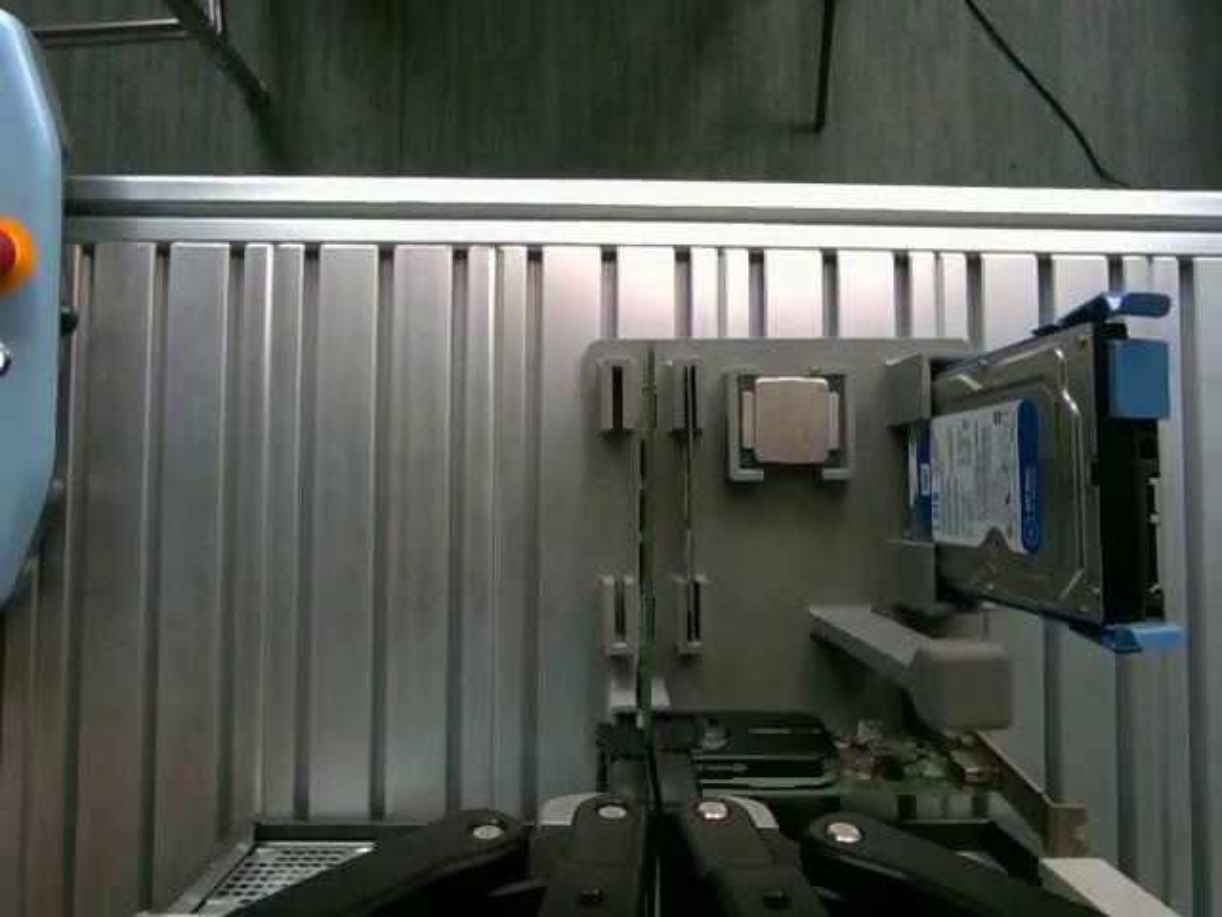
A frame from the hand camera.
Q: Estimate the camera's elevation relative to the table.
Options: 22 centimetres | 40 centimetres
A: 40 centimetres
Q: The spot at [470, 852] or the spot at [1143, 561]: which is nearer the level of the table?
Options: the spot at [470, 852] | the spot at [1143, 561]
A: the spot at [1143, 561]
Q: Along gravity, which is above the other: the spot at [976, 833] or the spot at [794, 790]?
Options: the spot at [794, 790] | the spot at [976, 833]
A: the spot at [794, 790]
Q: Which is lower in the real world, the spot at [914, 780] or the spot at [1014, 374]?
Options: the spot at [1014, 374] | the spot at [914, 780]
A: the spot at [914, 780]
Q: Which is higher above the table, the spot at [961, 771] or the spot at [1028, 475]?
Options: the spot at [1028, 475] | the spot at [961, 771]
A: the spot at [1028, 475]
